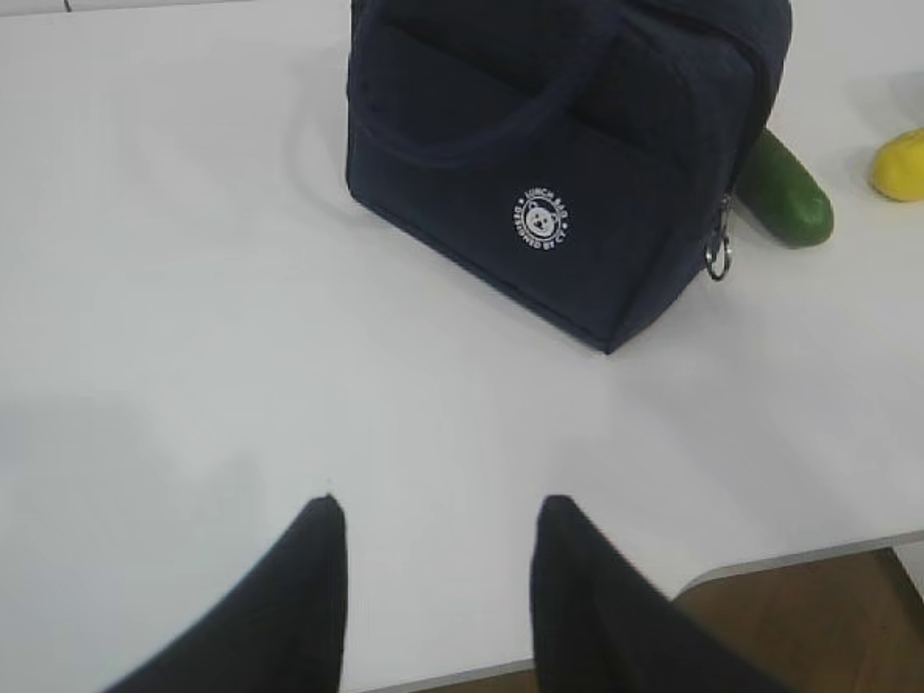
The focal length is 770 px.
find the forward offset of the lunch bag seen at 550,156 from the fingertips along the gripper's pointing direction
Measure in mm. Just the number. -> 293
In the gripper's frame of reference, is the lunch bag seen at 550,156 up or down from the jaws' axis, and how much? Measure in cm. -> 2.8 up
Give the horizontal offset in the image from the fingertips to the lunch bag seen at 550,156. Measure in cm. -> 5.8 right
